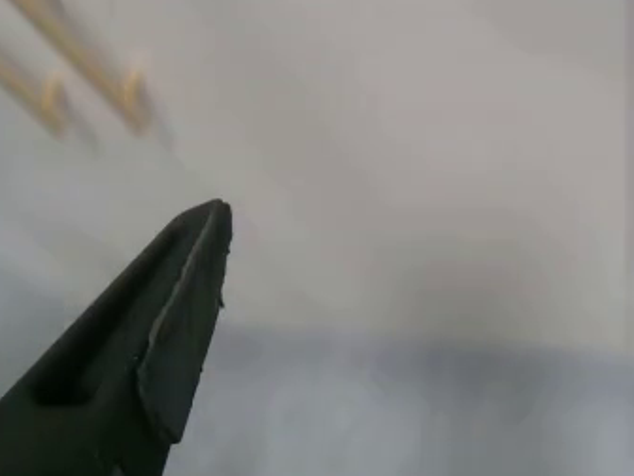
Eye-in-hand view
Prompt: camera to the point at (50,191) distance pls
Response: 27 inches

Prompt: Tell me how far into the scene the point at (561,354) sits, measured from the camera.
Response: 26 inches

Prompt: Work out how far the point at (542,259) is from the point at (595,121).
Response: 7 inches

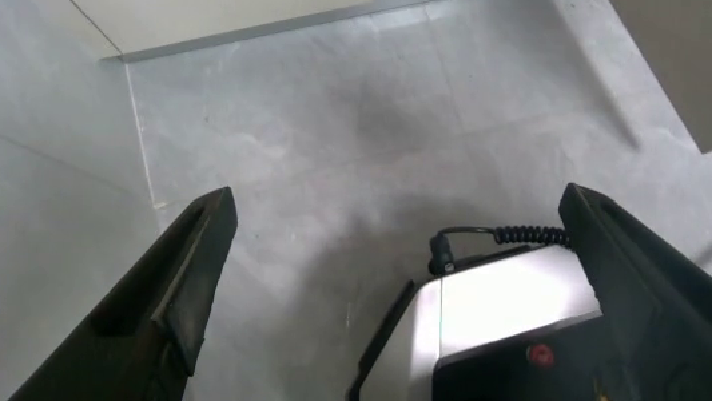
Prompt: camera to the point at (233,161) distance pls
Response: 30 inches

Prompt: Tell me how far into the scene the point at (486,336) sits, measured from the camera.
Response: 19 inches

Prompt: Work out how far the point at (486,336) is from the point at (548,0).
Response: 28 inches

